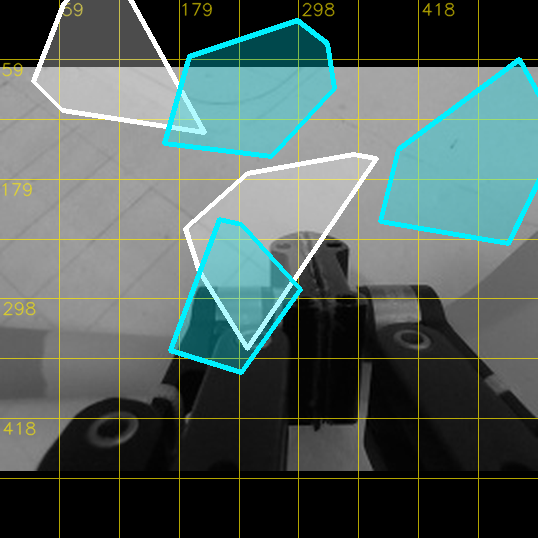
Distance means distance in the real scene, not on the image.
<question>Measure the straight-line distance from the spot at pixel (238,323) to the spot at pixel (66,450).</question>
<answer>About 3.7 centimetres.</answer>
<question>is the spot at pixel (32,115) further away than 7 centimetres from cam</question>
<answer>Yes.</answer>
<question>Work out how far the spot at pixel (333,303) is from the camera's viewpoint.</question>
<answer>About 7.5 centimetres.</answer>
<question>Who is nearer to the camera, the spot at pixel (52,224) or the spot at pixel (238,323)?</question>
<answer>The spot at pixel (238,323).</answer>
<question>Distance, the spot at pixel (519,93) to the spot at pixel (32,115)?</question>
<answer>About 16.8 centimetres.</answer>
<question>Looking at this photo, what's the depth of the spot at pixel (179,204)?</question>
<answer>About 12.9 centimetres.</answer>
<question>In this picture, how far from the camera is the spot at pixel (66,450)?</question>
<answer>About 5.2 centimetres.</answer>
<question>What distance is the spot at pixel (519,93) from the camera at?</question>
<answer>About 14.6 centimetres.</answer>
